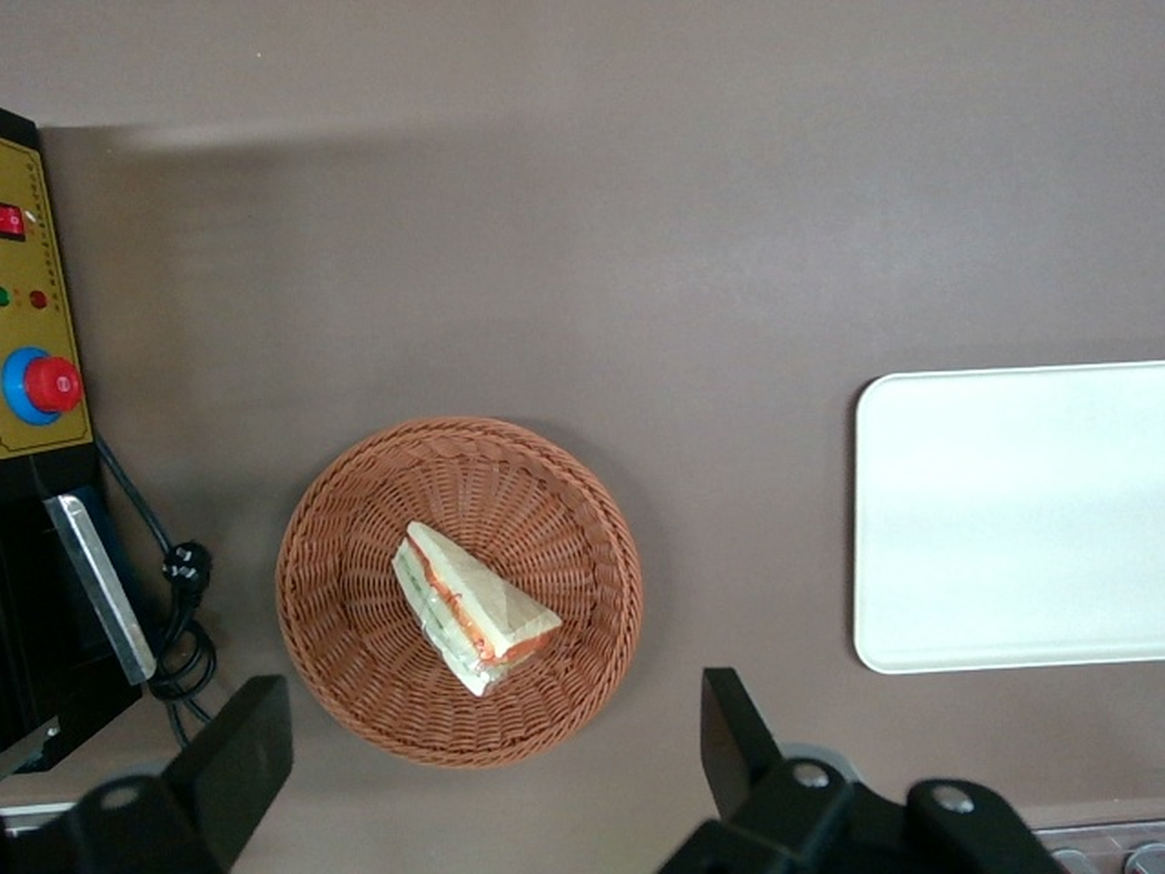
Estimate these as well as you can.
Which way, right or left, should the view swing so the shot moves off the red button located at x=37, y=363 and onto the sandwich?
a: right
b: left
a: right
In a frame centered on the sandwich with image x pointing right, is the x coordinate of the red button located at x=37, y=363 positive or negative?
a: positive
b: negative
b: negative
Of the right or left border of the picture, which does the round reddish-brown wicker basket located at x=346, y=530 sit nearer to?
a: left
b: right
a: left
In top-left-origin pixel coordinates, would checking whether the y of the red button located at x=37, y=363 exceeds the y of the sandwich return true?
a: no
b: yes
a: no
